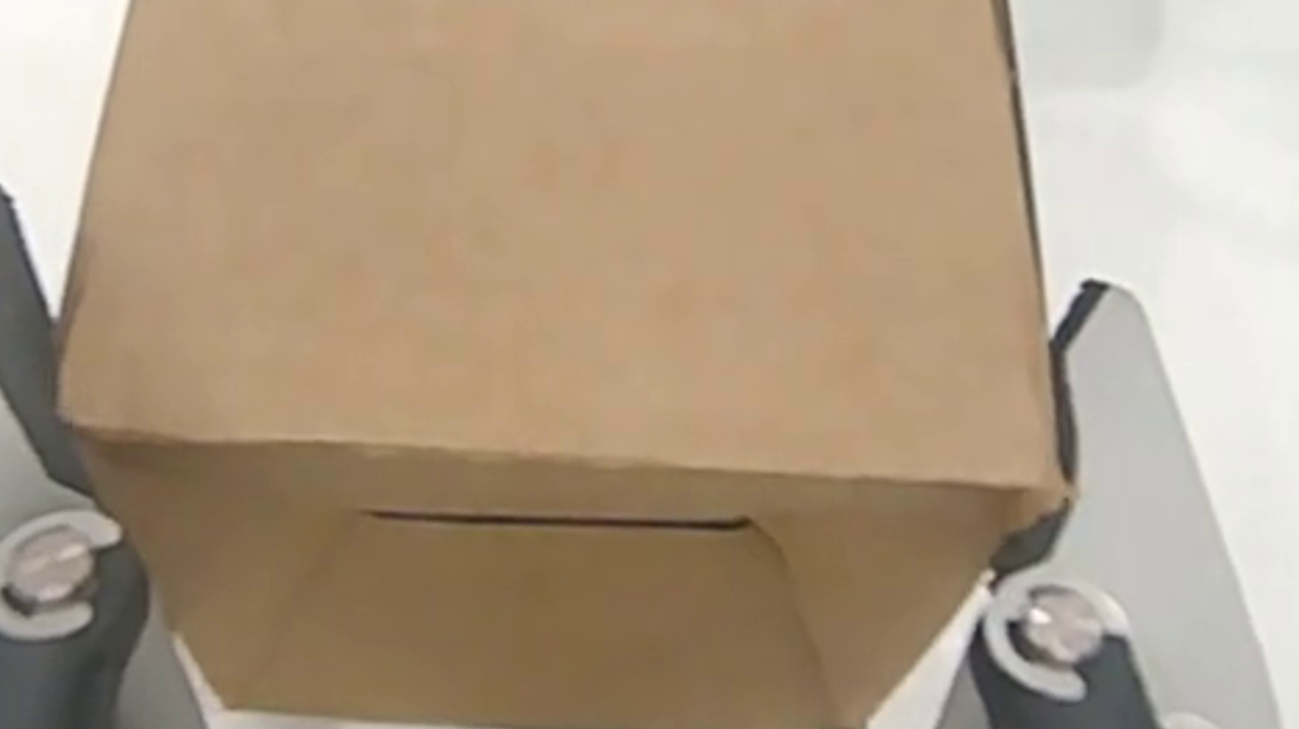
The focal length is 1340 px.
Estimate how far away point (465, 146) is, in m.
0.110
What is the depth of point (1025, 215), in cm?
10.9
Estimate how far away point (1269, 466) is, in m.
0.198
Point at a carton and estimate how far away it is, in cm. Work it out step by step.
Pixel: (566, 95)
Edges: (82, 217), (1033, 217)
Apparent size = 1033 - 82 = 951 px
Physical size ≈ 7.6 cm
Distance = focal length * physical size / apparent size = 1340 * 7.6 / 951 = 10.7 cm
